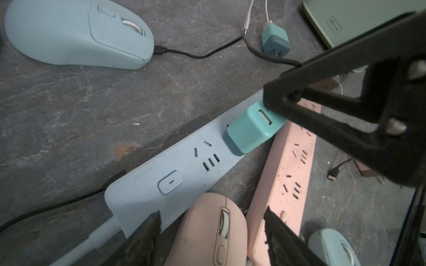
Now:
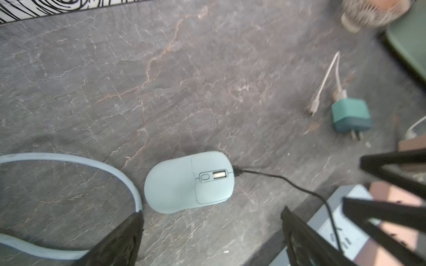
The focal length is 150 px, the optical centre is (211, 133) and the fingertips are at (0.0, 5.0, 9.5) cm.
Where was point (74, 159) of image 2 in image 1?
out of view
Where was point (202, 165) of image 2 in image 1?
[107, 4]
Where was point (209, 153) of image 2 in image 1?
[122, 6]
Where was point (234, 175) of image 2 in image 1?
[156, 49]
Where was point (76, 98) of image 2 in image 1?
out of view
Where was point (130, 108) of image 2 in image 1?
out of view
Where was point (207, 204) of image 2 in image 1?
[108, 48]
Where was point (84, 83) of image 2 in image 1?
out of view
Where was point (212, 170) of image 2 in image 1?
[120, 15]
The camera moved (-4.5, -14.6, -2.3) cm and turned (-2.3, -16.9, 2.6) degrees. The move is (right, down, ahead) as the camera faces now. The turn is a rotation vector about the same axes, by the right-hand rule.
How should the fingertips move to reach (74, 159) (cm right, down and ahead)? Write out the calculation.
In image 1: out of view, so can't triangulate
Depth by eye ~ 17.1 cm
Right of the camera ~ -15.7 cm
Down from the camera ~ 2.7 cm
From the fingertips = (right, down, depth) - fingertips = (-15.7, 2.7, 17.1) - (0.0, 5.0, 9.5) = (-15.7, -2.3, 7.6) cm
Between the fingers? no
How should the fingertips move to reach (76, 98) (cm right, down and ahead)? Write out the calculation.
In image 1: out of view, so can't triangulate
Depth by eye ~ 21.5 cm
Right of the camera ~ -19.4 cm
Down from the camera ~ -4.8 cm
From the fingertips = (right, down, depth) - fingertips = (-19.4, -4.8, 21.5) - (0.0, 5.0, 9.5) = (-19.4, -9.8, 12.0) cm
Between the fingers? no
